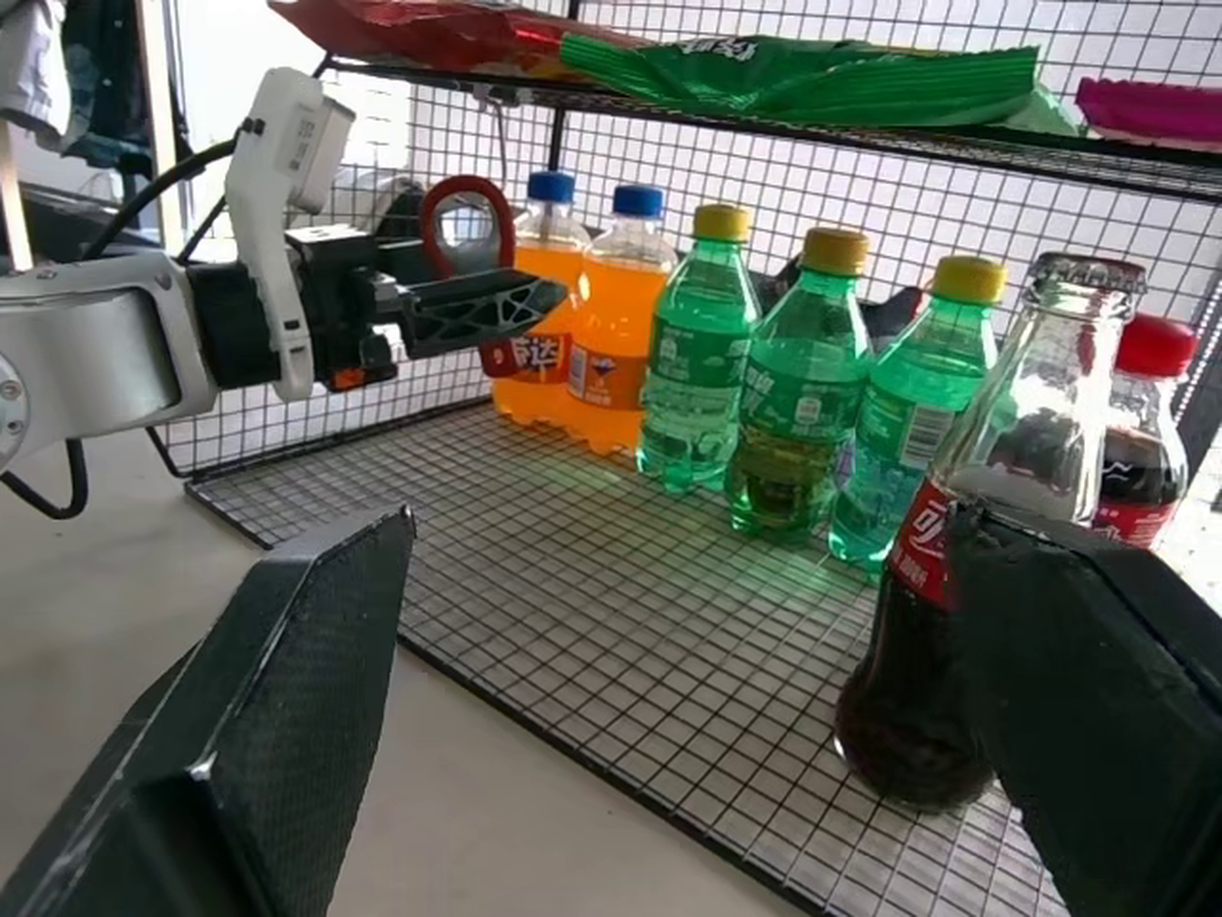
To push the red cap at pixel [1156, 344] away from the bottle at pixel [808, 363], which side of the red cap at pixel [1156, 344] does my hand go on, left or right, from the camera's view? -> Left.
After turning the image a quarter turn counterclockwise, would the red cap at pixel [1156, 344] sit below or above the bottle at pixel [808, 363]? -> Above.
